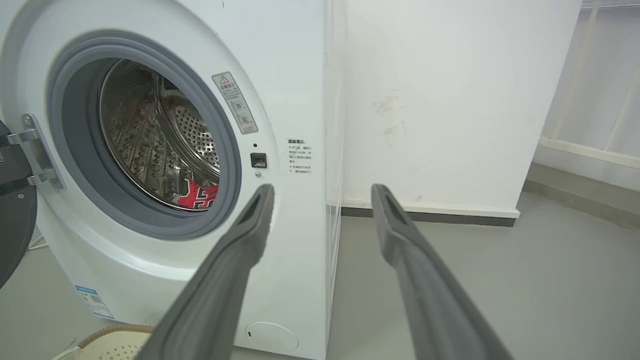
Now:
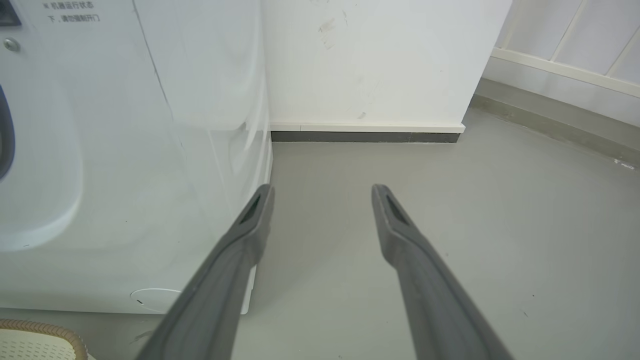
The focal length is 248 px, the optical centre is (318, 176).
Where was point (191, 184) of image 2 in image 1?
[323, 248]
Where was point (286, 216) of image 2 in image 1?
[353, 282]
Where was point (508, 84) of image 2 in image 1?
[564, 171]
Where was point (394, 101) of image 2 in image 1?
[447, 188]
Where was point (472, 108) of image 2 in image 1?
[527, 193]
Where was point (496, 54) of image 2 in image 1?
[546, 144]
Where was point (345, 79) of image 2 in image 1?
[404, 170]
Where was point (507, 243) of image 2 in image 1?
[568, 329]
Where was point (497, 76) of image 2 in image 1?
[552, 162]
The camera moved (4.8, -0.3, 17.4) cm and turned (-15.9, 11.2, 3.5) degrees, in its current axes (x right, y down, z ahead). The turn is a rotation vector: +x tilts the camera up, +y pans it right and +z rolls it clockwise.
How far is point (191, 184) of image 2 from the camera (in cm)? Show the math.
Match in image 1: (323, 248)
Lens distortion: small
Corrected for the turn = (323, 248) rotated by (15.9, -11.2, -3.5) degrees = (277, 179)
Parallax in x = 277 - 191 = 86 px
Pixels from centre = 277 - 318 = -41 px
Depth = (focal length × move right - pixels from centre × move ahead) / parallax = (248 × 4.8 - (-41) × 17.4) / 86 = (1190.4 - (-713.4)) / 86 = 1903.8 / 86 = 22.1 cm
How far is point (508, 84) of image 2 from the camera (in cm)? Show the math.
Match in image 1: (564, 171)
Lens distortion: too large to triangulate
Depth by eye ≈ 122.8 cm
